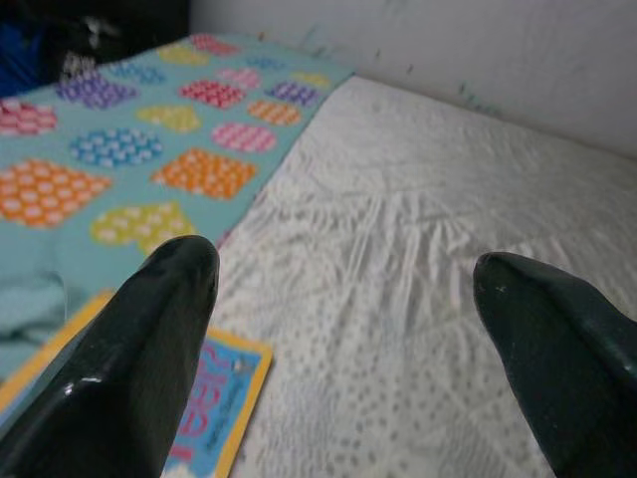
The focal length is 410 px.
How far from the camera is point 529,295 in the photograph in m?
0.08

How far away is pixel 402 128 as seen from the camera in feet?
3.38

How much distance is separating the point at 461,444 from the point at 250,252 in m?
0.32

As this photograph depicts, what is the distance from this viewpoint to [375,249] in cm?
58.7

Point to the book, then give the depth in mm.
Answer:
(215, 398), 347 mm

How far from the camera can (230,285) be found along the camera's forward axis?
46.9 centimetres

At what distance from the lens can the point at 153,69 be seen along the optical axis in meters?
0.95

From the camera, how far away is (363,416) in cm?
37.2

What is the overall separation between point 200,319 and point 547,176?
1092 millimetres

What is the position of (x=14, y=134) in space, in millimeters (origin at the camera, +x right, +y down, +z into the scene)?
(-477, -165, 619)

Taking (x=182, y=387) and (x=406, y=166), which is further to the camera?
(x=406, y=166)

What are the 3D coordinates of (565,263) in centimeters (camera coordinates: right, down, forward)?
(40.8, 3.7, 67.5)

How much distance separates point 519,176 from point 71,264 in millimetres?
913

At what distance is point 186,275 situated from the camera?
8.0 cm

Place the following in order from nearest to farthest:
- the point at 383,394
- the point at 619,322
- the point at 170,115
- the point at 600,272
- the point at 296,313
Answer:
1. the point at 619,322
2. the point at 383,394
3. the point at 296,313
4. the point at 600,272
5. the point at 170,115

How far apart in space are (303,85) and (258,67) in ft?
0.48

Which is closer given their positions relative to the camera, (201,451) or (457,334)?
(201,451)

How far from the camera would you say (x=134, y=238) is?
495 millimetres
